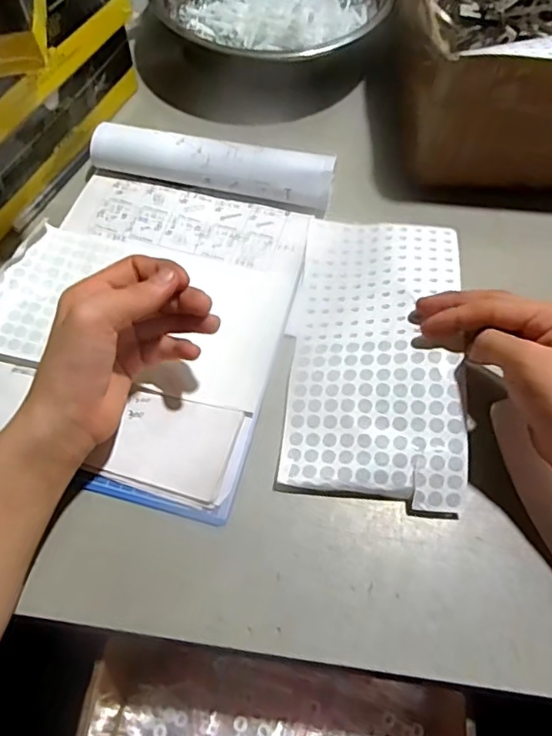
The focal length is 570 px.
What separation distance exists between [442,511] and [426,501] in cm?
1.3

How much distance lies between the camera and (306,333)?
0.444 meters

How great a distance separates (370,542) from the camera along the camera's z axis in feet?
1.235

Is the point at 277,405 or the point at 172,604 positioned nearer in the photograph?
the point at 172,604

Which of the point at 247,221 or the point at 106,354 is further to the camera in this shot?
the point at 247,221

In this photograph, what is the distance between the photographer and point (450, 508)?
381 millimetres

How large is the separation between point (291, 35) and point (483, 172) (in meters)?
0.228

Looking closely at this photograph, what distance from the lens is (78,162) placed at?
52.8 cm

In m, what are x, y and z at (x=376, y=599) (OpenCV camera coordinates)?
(0.062, 0.144, 0.362)

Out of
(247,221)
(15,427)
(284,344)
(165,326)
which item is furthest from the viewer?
(247,221)

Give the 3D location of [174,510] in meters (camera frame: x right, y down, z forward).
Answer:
(-0.068, 0.095, 0.384)

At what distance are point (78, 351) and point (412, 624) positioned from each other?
26.1 cm

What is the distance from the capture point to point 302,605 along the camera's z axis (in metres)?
0.360

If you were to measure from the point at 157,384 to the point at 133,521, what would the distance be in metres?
0.097

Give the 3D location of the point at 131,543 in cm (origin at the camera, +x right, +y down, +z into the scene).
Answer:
(-9.7, 11.7, 38.4)

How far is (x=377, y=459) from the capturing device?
0.384 metres

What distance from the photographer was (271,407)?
41.9cm

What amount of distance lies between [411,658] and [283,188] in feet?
1.186

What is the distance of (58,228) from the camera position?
0.476 metres

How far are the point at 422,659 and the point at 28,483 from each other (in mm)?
253

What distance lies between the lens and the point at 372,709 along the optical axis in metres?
0.425

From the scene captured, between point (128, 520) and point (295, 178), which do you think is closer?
point (128, 520)

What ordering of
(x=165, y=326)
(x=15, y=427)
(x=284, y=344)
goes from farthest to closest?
1. (x=284, y=344)
2. (x=165, y=326)
3. (x=15, y=427)
